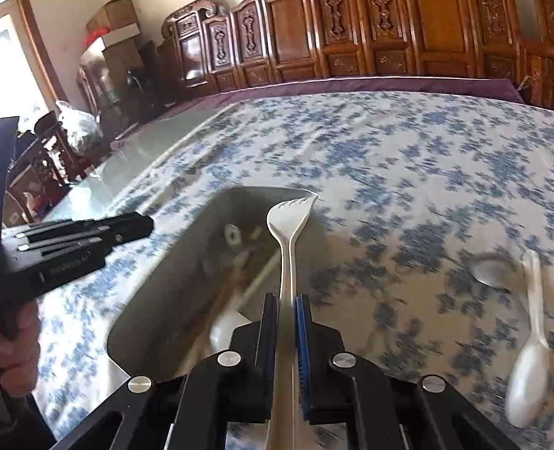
[request] Of the two, point x=201, y=121 and point x=264, y=81, which one is farther back?
[reply] point x=264, y=81
[request] Looking at this photo, what's the depth of point x=114, y=184?
[reply] 607 mm
[request] Find the difference in distance from the camera, point x=252, y=71 versus point x=446, y=113.
[reply] 970 mm
